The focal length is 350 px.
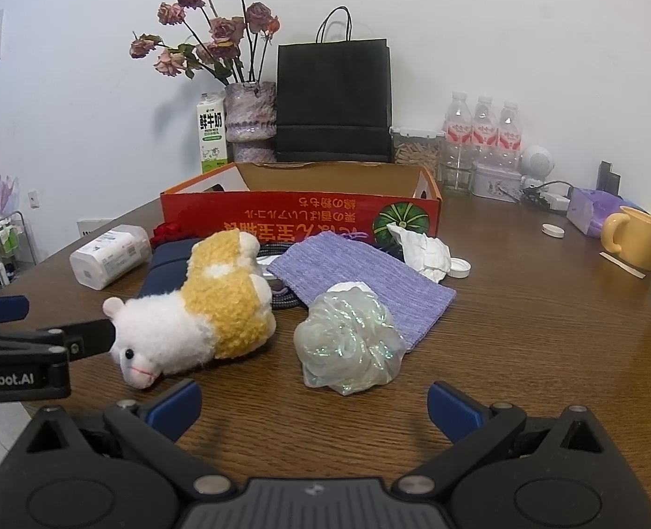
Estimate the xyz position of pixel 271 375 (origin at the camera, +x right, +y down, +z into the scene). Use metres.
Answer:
(-0.036, 0.073, 0.220)

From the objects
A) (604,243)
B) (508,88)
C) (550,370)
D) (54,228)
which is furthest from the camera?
(54,228)

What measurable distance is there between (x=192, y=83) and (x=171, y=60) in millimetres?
255

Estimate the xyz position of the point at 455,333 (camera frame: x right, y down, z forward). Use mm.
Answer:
(104, 53, 260)

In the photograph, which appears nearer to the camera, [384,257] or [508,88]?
[384,257]

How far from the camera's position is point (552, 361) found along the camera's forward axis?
0.22 metres

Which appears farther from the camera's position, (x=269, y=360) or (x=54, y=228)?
(x=54, y=228)

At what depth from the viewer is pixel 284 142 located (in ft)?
2.57

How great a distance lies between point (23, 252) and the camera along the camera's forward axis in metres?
1.45

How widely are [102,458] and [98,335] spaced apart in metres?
0.12

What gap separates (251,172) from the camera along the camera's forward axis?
60.6 centimetres

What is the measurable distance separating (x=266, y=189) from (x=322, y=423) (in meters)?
0.50

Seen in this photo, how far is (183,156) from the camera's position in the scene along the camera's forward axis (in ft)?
3.25

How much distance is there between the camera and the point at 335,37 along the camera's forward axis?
74.5 centimetres

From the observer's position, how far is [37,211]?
1.29m

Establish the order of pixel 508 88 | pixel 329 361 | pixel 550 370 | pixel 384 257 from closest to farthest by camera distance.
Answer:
pixel 329 361
pixel 550 370
pixel 384 257
pixel 508 88

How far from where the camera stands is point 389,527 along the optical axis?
4.1 cm

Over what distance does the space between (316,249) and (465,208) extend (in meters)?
0.38

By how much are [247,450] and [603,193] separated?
709 millimetres

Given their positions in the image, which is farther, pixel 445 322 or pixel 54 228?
pixel 54 228

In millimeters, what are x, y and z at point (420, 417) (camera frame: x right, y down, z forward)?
(57, 89, 186)

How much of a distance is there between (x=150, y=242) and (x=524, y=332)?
40.8 cm

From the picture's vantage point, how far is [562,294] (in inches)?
12.34
